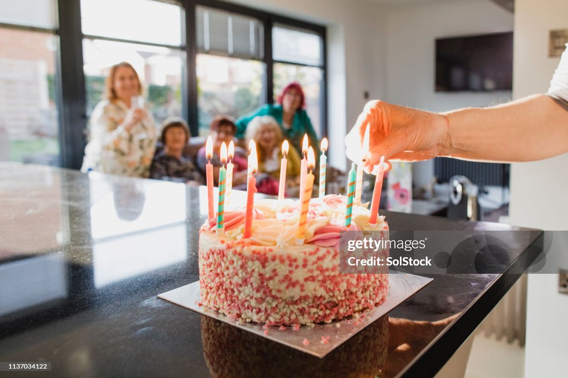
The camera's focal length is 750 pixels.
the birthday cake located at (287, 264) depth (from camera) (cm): 76
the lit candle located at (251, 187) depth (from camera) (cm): 77
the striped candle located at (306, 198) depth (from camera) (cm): 76
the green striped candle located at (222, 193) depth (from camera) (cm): 78
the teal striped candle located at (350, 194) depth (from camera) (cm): 78
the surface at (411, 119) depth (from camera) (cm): 108
